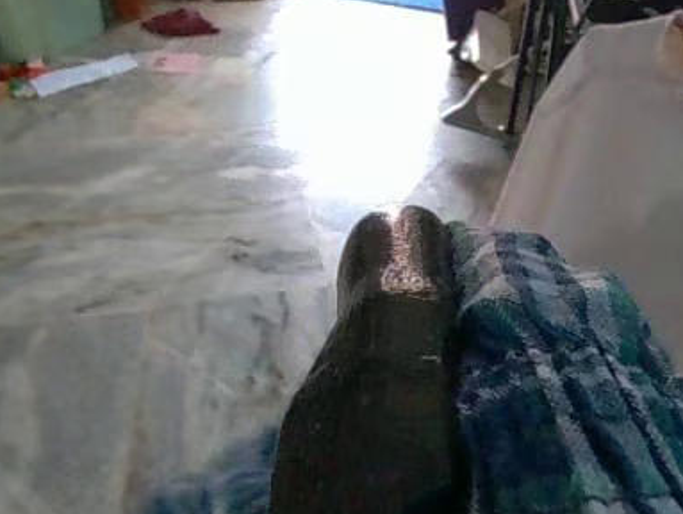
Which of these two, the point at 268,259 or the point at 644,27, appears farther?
the point at 268,259

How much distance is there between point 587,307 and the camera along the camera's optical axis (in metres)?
0.07

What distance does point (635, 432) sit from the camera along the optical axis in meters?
0.06

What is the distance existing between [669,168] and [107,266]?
1.06 m

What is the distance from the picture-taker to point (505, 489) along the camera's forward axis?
60 mm

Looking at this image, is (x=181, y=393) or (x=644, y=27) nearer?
(x=644, y=27)

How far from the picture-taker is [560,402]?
0.06 meters

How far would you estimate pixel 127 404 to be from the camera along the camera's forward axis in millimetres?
1086

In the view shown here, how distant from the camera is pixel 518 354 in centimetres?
6.6

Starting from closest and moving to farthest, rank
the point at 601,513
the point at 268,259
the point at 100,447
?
the point at 601,513
the point at 100,447
the point at 268,259

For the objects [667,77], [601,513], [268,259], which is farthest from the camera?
[268,259]

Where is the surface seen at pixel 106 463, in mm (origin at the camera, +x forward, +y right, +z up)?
(1019, -314, -275)

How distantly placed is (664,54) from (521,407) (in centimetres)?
43.8

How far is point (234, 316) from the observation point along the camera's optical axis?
3.966 feet

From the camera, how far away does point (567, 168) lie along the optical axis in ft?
1.64

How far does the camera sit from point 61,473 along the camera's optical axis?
101.1 centimetres

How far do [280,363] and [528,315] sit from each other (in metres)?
1.08

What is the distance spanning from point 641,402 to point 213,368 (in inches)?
43.20

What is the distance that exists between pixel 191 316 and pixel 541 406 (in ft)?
3.88

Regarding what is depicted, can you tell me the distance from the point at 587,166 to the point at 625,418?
0.46m

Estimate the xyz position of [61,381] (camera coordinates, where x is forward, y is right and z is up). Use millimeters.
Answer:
(1118, -412, -182)

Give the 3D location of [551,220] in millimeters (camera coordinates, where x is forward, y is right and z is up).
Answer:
(517, 154, 27)

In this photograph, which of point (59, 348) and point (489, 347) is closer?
point (489, 347)
